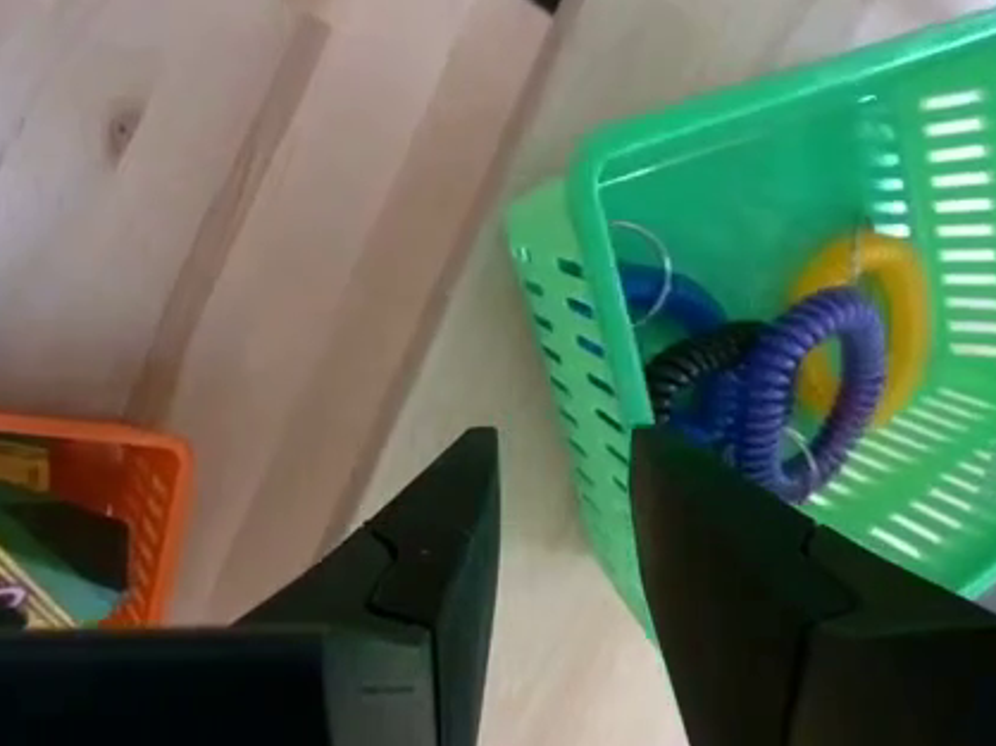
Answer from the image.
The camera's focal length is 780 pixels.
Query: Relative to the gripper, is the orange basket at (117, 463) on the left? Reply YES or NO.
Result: YES
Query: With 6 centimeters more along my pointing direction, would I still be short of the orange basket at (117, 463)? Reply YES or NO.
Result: YES
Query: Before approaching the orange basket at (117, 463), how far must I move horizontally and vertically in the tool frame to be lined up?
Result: 13.8 centimeters left / 6.9 centimeters down
